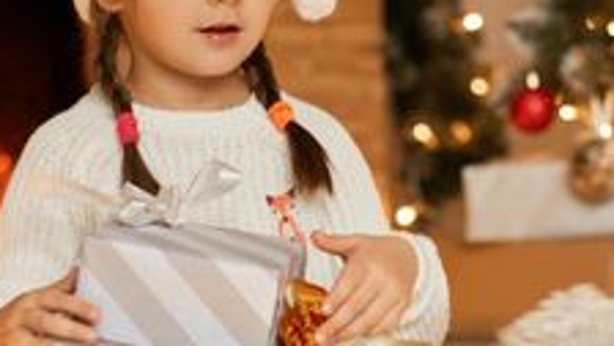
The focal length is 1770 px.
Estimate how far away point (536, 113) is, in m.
2.50
